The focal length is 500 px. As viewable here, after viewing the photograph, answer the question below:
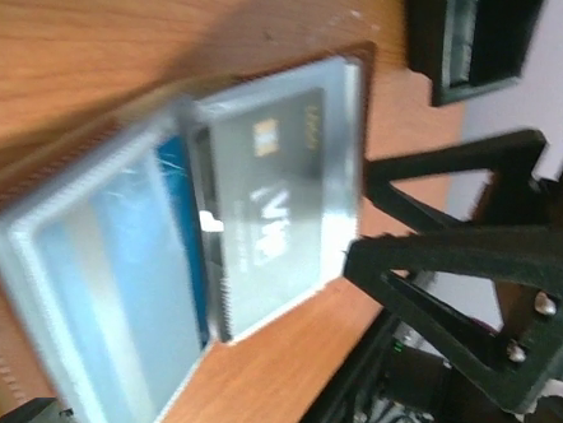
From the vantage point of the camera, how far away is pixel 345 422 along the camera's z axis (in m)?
0.452

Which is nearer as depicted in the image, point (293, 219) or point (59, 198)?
point (59, 198)

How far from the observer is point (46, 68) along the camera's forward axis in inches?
4.45

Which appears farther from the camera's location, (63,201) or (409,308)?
(409,308)

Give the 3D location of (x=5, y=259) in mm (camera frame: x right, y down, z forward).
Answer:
(-55, 10, 100)

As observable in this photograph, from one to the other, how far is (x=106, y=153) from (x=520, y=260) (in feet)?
0.381

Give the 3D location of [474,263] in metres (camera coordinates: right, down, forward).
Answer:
(0.058, 0.016, 0.149)

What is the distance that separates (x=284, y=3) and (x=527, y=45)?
24.5 centimetres

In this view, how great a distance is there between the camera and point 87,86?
12.4 cm

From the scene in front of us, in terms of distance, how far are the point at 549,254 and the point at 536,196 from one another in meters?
0.083

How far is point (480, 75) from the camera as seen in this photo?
0.371 metres

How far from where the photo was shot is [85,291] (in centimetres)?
11.8

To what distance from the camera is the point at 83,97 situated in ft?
0.405

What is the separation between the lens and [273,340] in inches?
10.38

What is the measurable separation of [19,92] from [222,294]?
0.092m

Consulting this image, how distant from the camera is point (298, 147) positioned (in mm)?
173

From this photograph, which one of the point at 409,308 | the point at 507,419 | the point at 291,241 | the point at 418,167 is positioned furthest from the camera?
the point at 507,419

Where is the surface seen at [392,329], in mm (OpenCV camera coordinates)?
(118, 124, 518)

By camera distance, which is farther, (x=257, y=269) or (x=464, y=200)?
(x=464, y=200)

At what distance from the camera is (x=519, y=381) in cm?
15.6

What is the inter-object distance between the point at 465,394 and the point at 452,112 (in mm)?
326

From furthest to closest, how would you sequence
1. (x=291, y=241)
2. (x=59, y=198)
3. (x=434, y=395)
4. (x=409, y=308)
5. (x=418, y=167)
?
(x=434, y=395) > (x=418, y=167) > (x=291, y=241) > (x=409, y=308) > (x=59, y=198)

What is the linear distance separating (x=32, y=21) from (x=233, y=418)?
0.643 feet
